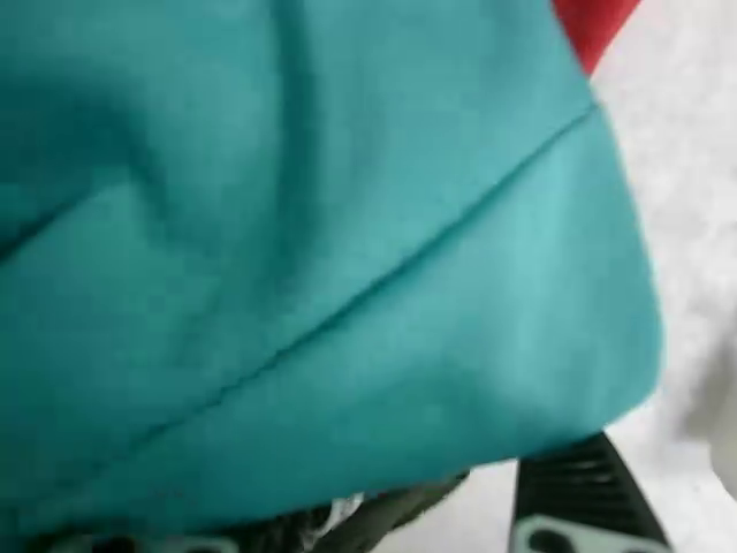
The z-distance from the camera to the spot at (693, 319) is 137 millimeters.
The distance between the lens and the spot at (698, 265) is 131 millimeters.
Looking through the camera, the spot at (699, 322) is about 138 millimeters away.
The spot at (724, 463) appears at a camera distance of 156 millimeters.
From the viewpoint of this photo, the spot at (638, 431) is 153 millimeters away.
